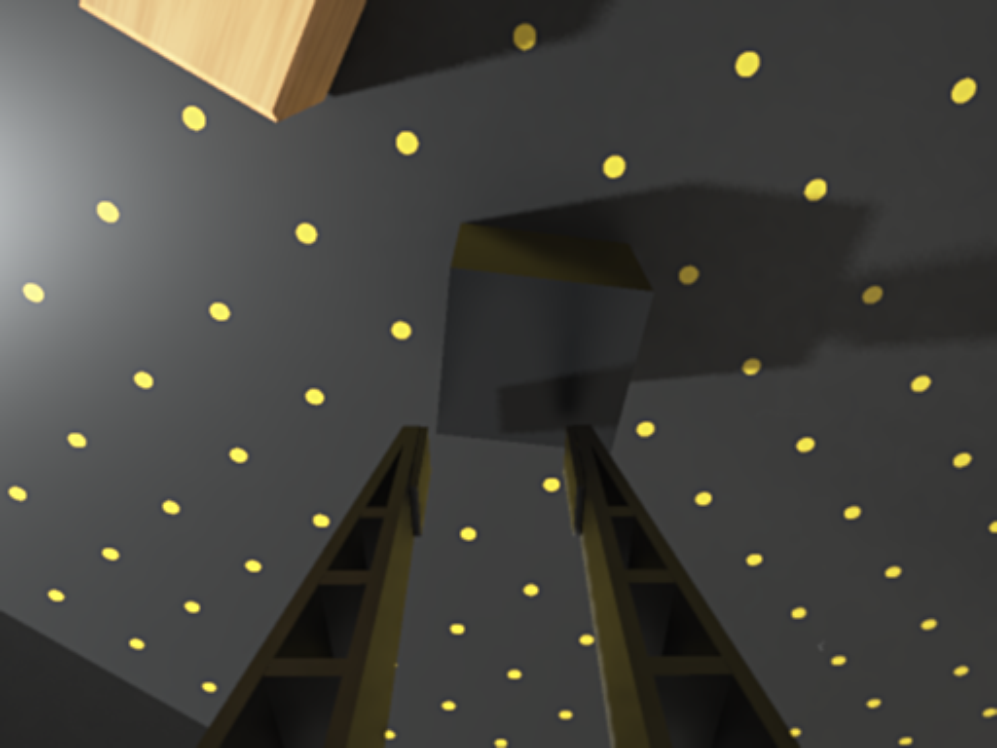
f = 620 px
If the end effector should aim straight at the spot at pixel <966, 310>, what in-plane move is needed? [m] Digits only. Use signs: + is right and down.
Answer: (0.120, -0.015)
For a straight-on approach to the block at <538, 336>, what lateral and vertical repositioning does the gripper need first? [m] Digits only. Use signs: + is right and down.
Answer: (0.009, -0.022)
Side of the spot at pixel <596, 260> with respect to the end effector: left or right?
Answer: right
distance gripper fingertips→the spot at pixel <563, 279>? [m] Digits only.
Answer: 0.038
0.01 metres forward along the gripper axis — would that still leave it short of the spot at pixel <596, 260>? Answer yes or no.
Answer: Yes
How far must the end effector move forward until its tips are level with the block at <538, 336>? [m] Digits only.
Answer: 0.010
